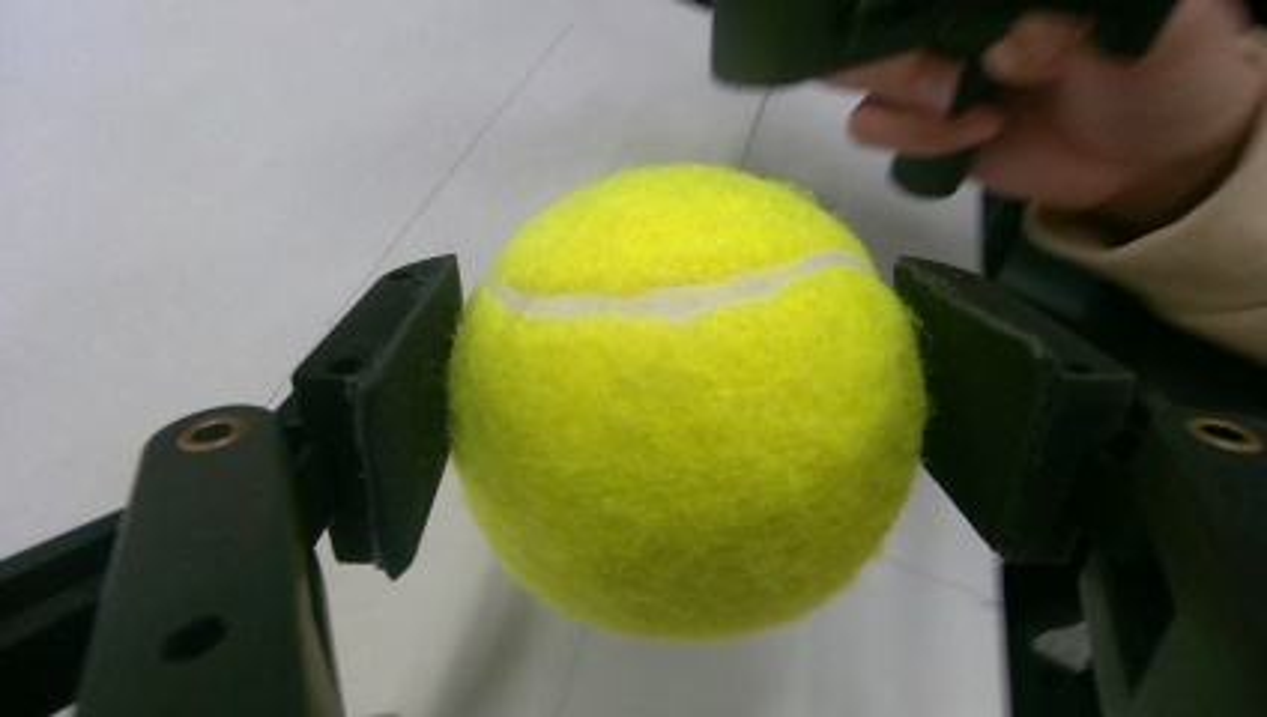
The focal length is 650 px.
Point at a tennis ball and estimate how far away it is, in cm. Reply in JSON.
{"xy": [688, 383], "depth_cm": 5.7}
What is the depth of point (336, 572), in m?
0.140
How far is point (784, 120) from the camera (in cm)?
29.3
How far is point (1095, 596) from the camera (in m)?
0.070
